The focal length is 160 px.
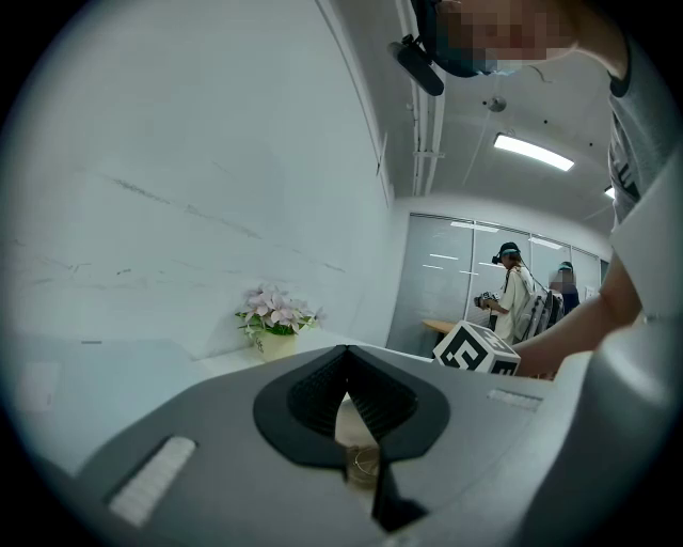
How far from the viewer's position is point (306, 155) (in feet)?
1.608

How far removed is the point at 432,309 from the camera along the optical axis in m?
2.140

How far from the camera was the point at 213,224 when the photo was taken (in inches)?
10.96

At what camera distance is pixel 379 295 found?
2256mm

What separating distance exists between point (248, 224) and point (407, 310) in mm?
2337

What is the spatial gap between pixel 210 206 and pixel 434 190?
3015mm

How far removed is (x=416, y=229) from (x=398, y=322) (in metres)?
1.468

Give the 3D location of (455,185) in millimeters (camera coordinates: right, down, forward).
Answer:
(1896, -1466, 2211)

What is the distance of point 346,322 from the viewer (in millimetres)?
1144

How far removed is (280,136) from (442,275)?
2.472 m

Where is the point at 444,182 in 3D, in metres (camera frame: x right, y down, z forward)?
(1.733, -1.536, 2.280)

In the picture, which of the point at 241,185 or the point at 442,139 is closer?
the point at 241,185

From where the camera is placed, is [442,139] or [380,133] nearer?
[380,133]

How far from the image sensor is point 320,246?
2.280 feet

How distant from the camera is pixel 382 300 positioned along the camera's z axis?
7.642 ft

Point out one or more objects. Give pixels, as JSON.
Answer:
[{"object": "glass partition wall", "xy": [448, 290]}]

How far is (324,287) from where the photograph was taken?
787mm

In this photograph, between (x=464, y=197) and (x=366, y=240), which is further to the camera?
(x=464, y=197)
